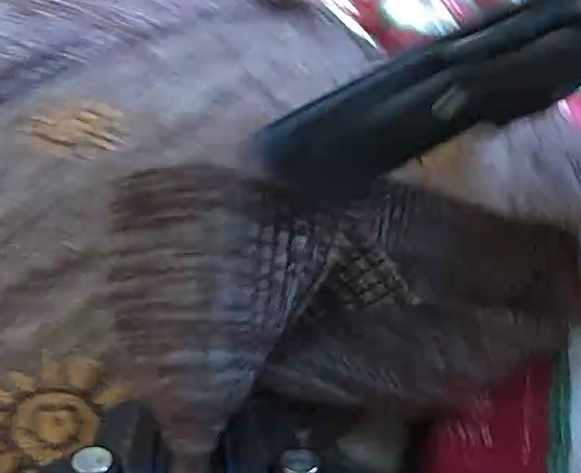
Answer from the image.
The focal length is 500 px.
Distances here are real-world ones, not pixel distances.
The estimated distance from the spot at (187, 103) to the spot at (549, 394) is 238 mm.
The distance between the lens and the spot at (568, 341) is 197 mm.
The spot at (454, 81) has a depth from the camera of 81 mm.
The distance between the lens and the spot at (570, 231) is 225 mm.
The vector from the spot at (570, 231) to the spot at (315, 143) has a length of 198 mm.
The spot at (549, 394) appears at a camera distance of 179 mm.
From the camera's viewpoint, the closer of the spot at (187, 103) and the spot at (140, 454) is the spot at (140, 454).
The depth at the spot at (315, 143) is 87 mm.
